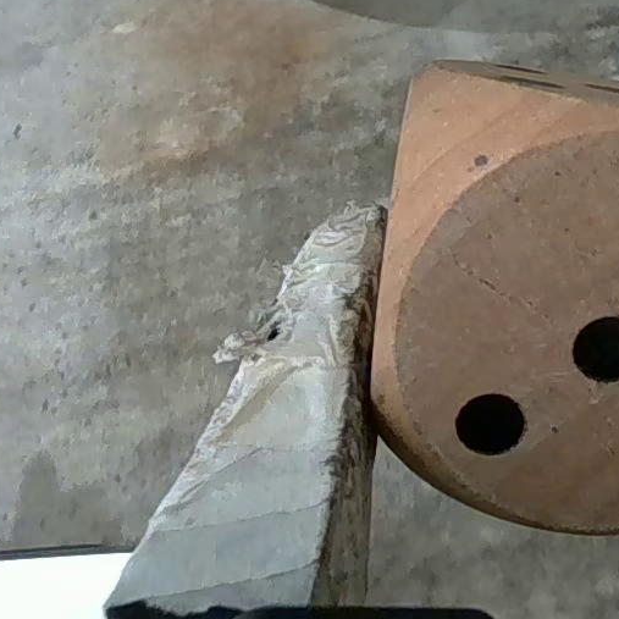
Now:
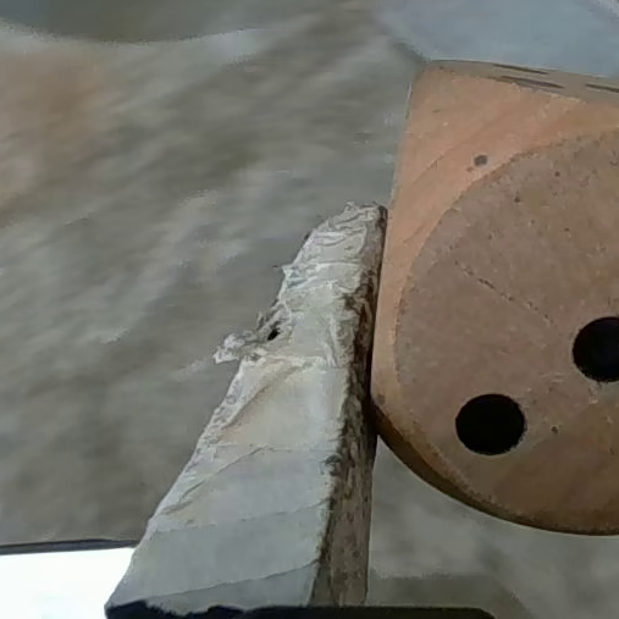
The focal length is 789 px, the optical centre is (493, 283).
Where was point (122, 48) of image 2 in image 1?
[353, 20]
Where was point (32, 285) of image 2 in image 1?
[213, 242]
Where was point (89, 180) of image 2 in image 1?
[291, 149]
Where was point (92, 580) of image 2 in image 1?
out of view
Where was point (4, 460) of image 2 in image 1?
[149, 413]
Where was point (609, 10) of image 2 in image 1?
out of view
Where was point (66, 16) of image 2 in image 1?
out of view
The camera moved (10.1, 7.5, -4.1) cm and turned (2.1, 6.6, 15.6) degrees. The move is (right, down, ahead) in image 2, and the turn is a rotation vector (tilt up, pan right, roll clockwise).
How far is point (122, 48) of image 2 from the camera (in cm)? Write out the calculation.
Match in image 1: (353, 20)
Lens distortion: small
Corrected for the turn = (353, 20) rotated by (-2.1, -6.6, -15.6) degrees = (196, 104)
Disparity in x = 196 - 122 = 74 px
Pixels from centre = 196 - 493 = -297 px
Depth = (focal length * move right - pixels from centre * move ahead) / disparity = (789 * 10.1 - (-297) * (-4.1)) / 74 = (7968.9 - 1217.7) / 74 = 6751.2 / 74 = 91.2 cm
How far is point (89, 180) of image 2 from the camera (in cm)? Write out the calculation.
Match in image 1: (291, 149)
Lens distortion: small
Corrected for the turn = (291, 149) rotated by (-2.1, -6.6, -15.6) degrees = (167, 247)
Disparity in x = 167 - 89 = 78 px
Pixels from centre = 167 - 493 = -326 px
Depth = (focal length * move right - pixels from centre * move ahead) / disparity = (789 * 10.1 - (-326) * (-4.1)) / 78 = (7968.9 - 1336.6) / 78 = 6632.3 / 78 = 85.0 cm
